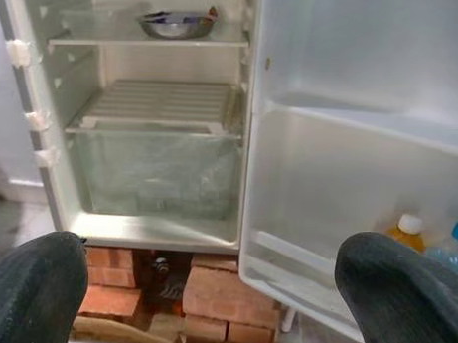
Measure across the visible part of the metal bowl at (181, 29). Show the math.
True size ≈ 12.4 cm
Opposite edges: (143, 29), (211, 29)
Apparent size = 211 - 143 = 68 px
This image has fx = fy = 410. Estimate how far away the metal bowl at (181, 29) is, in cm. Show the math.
Depth = focal length * true size / apparent size = 410 * 12.4 / 68 = 74.8 cm
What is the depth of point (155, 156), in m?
0.876
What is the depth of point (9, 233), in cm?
131.6
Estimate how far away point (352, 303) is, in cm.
9.7
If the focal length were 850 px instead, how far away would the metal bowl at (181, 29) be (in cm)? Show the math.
Depth = focal length * true size / apparent size = 850 * 12.4 / 68 = 155.0 cm
